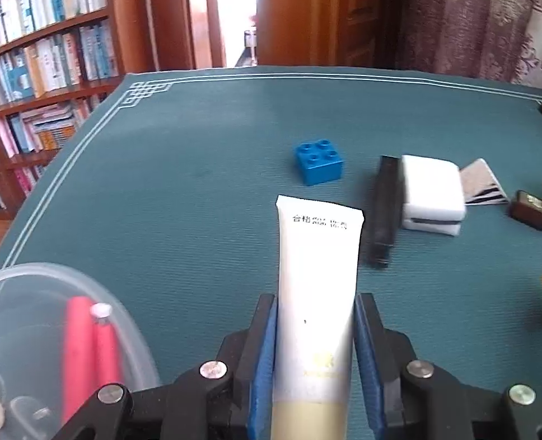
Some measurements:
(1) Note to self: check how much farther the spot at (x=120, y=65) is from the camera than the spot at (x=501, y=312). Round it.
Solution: About 73cm further away.
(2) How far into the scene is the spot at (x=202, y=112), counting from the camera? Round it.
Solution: 39cm, roughly.
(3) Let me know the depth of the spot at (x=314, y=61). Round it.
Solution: Its depth is about 62cm.
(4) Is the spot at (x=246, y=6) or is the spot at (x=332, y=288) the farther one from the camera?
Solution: Farther: the spot at (x=246, y=6)
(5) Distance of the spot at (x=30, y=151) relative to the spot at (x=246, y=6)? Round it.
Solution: Just about 217cm.
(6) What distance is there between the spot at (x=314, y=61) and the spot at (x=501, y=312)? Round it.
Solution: ~58cm
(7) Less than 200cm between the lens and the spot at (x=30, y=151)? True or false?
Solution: True.
